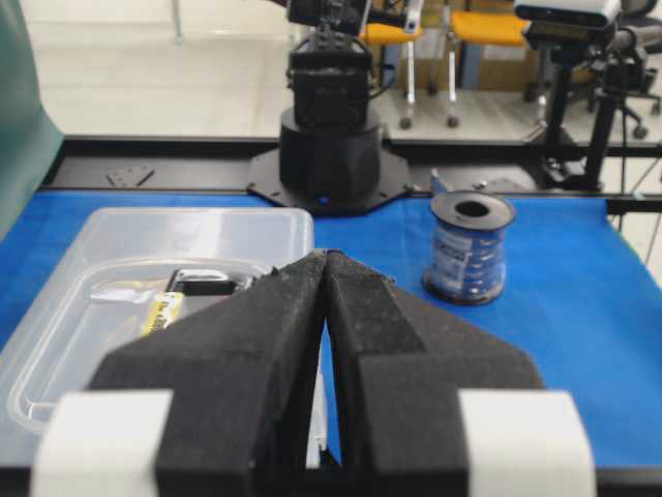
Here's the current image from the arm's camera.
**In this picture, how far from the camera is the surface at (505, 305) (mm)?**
130 millimetres

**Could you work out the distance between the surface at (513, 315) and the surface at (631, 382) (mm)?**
37 millimetres

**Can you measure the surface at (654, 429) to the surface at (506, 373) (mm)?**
40 millimetres

